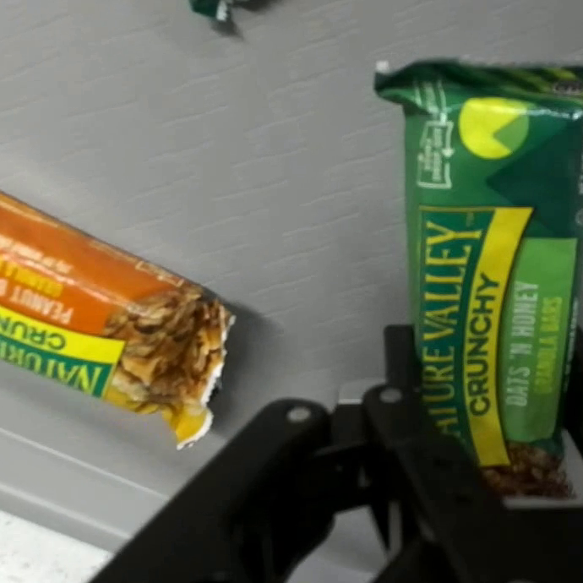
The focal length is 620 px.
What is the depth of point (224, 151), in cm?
17.8
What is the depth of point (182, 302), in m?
0.180
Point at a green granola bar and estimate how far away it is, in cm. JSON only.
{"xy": [500, 210], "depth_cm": 12.3}
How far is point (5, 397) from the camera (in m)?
0.216
